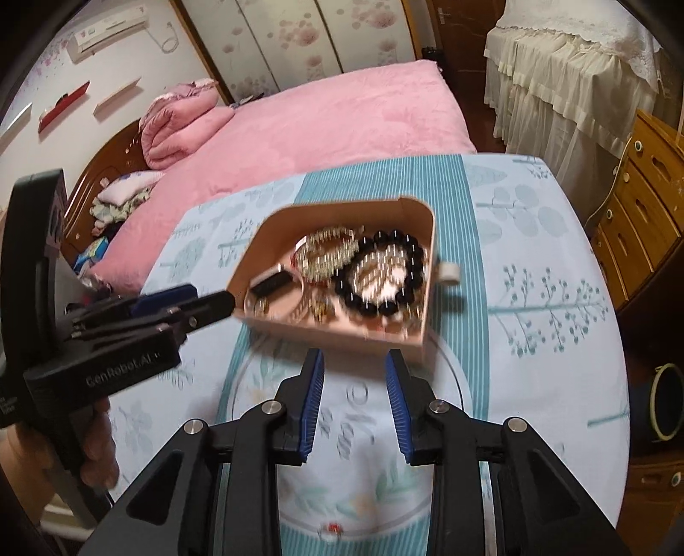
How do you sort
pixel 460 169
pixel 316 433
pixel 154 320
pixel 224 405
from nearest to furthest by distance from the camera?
1. pixel 154 320
2. pixel 316 433
3. pixel 224 405
4. pixel 460 169

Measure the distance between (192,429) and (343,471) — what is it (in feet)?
0.462

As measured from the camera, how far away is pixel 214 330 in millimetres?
263

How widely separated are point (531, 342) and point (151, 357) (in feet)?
0.791

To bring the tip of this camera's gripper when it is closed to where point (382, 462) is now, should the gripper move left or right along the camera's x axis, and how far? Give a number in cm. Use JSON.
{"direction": "right", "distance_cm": 2.0}

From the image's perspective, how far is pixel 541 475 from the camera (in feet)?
0.148

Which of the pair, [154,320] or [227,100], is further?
[227,100]

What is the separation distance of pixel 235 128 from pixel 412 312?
163.7 cm

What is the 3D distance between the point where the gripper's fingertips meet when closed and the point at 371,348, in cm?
5.4

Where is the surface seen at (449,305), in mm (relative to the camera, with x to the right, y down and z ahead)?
(79, 9, 207)

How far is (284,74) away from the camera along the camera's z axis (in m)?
1.857

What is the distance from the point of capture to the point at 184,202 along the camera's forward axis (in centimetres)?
81.6

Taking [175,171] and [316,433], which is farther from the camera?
[175,171]

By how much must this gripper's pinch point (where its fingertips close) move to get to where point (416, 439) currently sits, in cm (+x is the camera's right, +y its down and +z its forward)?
(1.8, 0.7, -6.1)

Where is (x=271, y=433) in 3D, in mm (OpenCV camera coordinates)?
(-24, 40, 66)

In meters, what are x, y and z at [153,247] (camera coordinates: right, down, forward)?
(-0.709, -0.168, 0.721)

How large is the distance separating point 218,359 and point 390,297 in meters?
0.185

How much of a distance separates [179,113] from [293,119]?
0.977 metres

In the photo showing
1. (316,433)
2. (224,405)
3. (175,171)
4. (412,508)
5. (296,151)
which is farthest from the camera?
(175,171)

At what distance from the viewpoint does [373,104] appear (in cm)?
80.0

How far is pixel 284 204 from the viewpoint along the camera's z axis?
34.8 cm

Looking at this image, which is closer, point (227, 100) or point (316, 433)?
point (316, 433)

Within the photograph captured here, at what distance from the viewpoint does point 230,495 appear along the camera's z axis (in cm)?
4.1

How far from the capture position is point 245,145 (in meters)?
0.937

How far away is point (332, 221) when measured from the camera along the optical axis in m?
0.263

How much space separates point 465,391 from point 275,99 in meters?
1.989

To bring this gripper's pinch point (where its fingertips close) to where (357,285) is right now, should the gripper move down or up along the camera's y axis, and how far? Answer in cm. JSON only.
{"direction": "up", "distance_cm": 4.5}
